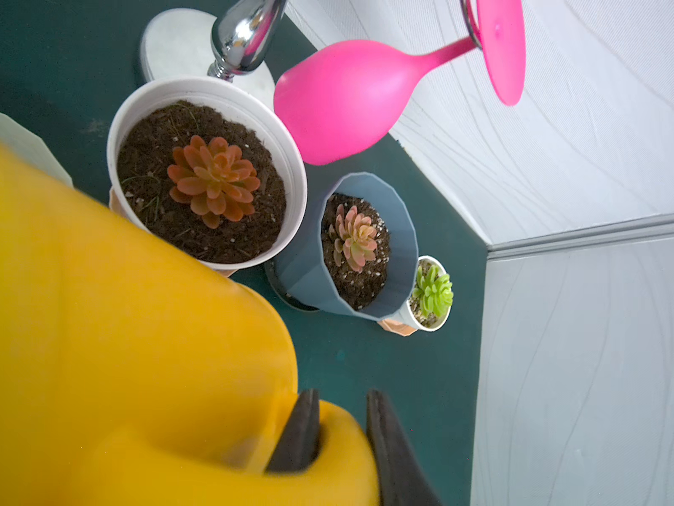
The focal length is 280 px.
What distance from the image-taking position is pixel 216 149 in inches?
8.11

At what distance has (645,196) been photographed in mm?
500

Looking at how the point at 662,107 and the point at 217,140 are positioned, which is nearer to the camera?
the point at 217,140

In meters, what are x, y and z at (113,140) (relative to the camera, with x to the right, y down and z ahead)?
(-0.128, -0.060, 0.160)

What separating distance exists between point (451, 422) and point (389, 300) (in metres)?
0.359

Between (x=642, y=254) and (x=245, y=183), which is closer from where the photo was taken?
(x=245, y=183)

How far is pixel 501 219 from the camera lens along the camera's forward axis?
0.657m

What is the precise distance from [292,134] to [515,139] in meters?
0.444

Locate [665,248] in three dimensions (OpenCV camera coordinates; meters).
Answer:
(0.613, -0.008, 0.526)

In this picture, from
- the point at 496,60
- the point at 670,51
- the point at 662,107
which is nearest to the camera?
the point at 496,60

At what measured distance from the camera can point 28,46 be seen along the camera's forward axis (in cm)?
23.1

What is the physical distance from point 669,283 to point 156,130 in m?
0.787

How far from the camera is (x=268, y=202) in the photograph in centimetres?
23.7

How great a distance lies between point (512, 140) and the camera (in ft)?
1.643

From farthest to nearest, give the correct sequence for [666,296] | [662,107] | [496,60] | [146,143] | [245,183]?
[666,296]
[662,107]
[245,183]
[146,143]
[496,60]

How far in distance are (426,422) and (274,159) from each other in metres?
0.464

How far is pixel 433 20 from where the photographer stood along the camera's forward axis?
408 mm

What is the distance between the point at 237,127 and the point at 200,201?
6.8cm

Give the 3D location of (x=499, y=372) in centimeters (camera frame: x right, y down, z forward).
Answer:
(36.5, 24.9, 64.4)

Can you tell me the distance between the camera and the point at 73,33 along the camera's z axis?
0.252 m

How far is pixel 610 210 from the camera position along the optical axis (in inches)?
21.52

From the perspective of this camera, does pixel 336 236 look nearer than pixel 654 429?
Yes

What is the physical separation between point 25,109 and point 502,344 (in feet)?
2.719
